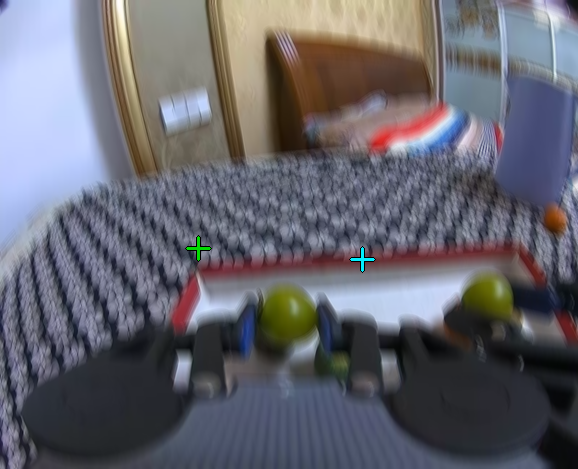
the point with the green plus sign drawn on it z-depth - 30.6 centimeters
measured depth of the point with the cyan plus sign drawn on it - 21.2 centimeters
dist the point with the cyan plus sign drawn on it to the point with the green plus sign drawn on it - 18.9 centimeters
